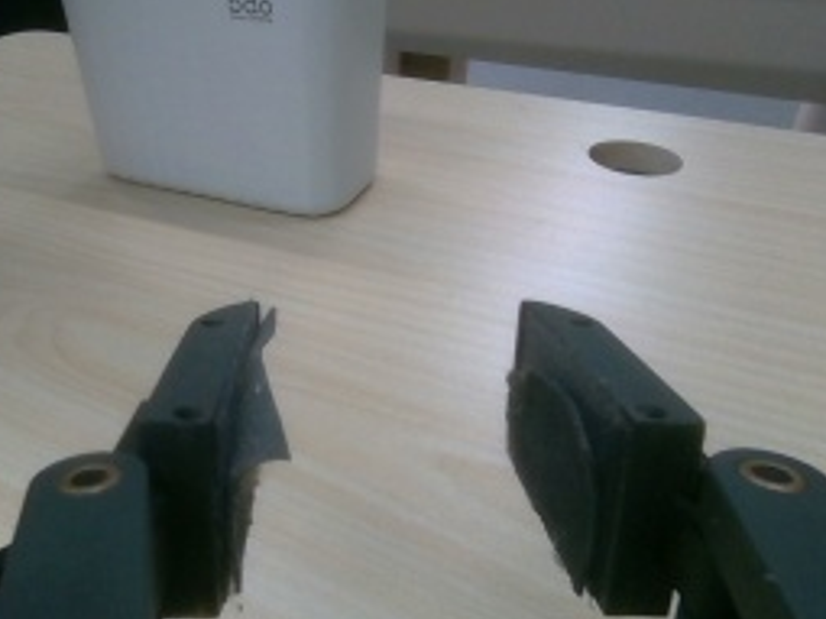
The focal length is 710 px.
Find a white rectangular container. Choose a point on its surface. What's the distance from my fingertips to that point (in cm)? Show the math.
Where the fingertips would meet: pixel (381, 351), depth ≈ 11.2 cm
White rectangular container: pixel (225, 17), depth ≈ 28.8 cm
Forward = object depth − fingertip depth = 28.8 − 11.2 = 17.6 cm
Right of the fingertips ≈ -5.0 cm
Down from the fingertips ≈ -12.6 cm
Total distance = √(forward² + right² + down²) = √(17.6² + (-5.0)² + (-12.6)²) = 22.2 cm
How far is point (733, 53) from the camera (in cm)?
137.7
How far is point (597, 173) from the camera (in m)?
0.37
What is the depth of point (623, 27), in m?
1.44
